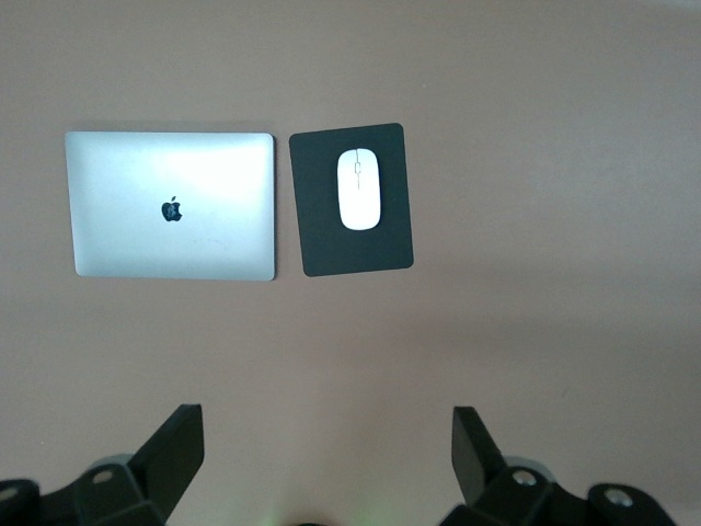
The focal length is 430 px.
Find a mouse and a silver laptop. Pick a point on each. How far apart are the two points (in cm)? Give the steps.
Mouse: pixel (358, 170), depth: about 60.0 cm
Silver laptop: pixel (169, 205), depth: about 62.0 cm
Difference across the image: about 28.1 cm
Depth difference = 62.0 - 60.0 = 2.0 cm
Total distance = sqrt(difference across the image^2 + depth difference^2) = sqrt(28.1^2 + 2.0^2) = 28.2 cm
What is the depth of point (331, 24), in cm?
58.5
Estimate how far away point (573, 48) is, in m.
0.580
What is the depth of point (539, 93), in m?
0.590
